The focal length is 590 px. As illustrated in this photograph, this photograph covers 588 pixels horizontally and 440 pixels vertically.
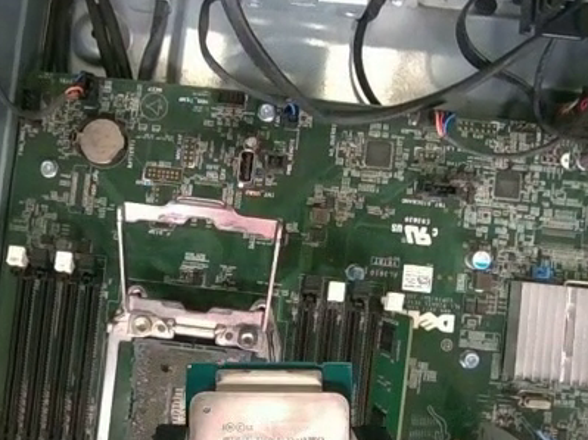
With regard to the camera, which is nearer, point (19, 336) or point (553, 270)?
point (19, 336)

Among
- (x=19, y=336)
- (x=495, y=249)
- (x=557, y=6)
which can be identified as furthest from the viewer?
(x=495, y=249)

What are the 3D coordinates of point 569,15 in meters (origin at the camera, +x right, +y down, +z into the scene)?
(0.093, -0.070, 0.208)

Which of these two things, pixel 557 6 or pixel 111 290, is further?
pixel 111 290

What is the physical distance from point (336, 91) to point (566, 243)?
0.12m

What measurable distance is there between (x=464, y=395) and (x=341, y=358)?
57mm

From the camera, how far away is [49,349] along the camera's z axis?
0.819 feet

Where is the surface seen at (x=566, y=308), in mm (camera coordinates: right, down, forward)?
(114, 37, 257)

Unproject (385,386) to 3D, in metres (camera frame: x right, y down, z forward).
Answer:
(0.036, 0.067, 0.240)

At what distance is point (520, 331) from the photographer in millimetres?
254

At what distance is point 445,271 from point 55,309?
173 millimetres

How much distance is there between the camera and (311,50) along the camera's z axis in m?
0.28

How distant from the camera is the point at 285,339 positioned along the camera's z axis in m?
0.26

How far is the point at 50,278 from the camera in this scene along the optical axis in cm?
24.4

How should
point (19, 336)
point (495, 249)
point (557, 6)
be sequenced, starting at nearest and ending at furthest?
point (557, 6), point (19, 336), point (495, 249)

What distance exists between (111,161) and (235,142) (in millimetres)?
55

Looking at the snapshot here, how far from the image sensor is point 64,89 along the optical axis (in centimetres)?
25.5

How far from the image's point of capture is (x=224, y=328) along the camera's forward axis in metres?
0.25

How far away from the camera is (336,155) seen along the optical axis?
26.4 cm

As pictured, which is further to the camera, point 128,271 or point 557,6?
point 128,271

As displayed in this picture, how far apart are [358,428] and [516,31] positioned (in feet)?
0.71

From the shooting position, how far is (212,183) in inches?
10.17
